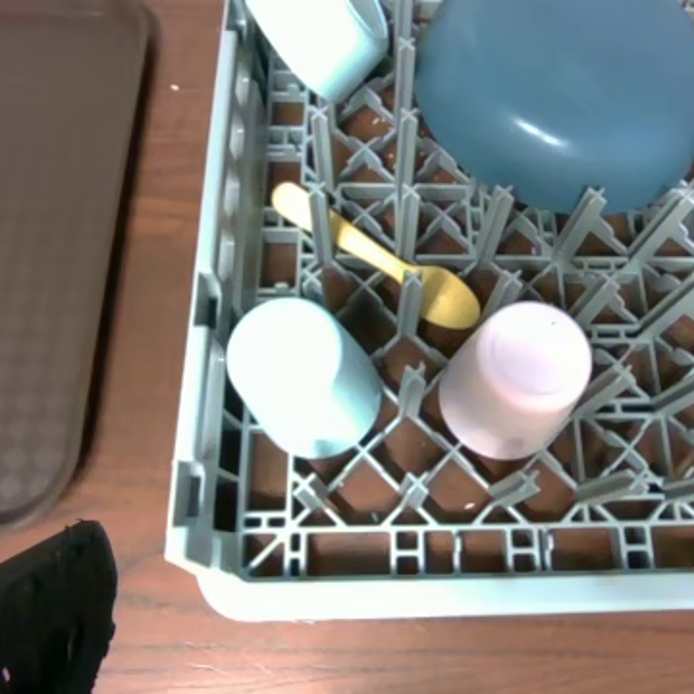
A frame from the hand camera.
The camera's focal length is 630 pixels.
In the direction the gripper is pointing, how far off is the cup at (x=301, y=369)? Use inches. Approximately 7.5 inches.
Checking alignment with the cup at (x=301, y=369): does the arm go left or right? Left.
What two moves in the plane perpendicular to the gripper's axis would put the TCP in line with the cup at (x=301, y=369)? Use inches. 2.0 inches left and 2.4 inches down.
